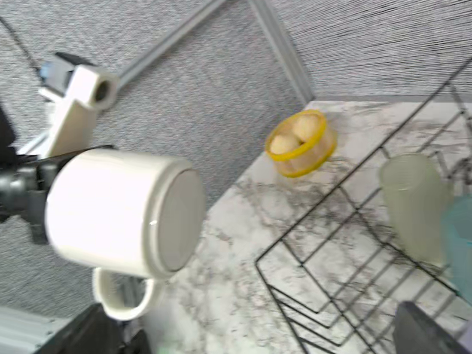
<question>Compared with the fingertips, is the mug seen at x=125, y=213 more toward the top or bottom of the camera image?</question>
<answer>The mug seen at x=125, y=213 is closer to the top edge than the fingertips.</answer>
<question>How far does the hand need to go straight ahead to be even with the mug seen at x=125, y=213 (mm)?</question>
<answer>87 mm along the approach axis.</answer>
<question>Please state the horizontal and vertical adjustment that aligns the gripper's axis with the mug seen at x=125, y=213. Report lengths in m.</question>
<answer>The gripper should go 0.076 m left and 0.025 m down.</answer>
